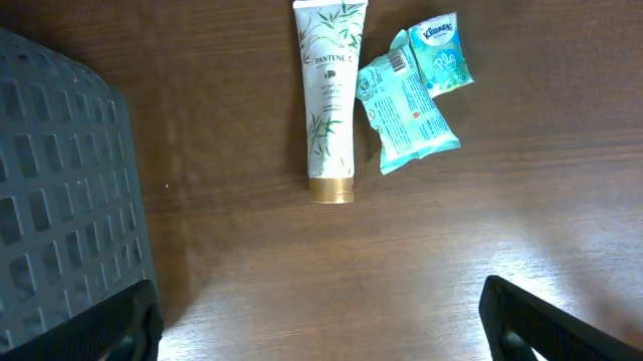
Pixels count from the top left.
I want to know the distance between the gripper fingertips and the grey slatted basket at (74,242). Use centimetres. No need to be exact.
24 cm

Distance and direction, both horizontal and vertical, from the gripper's aim to the Pantene tube? Use centimetres. No need to be exact.
right 1 cm, then up 8 cm

By how much, and which way, is the teal wipes pack at (407,120) off to the side of the gripper? Use centimetres. No need to be exact.
right 9 cm

Let me know the depth of the Pantene tube. Use centimetres. No need to be exact.
33 cm

the depth at the teal wipes pack at (407,120)? Use centimetres. No need to be exact.
33 cm

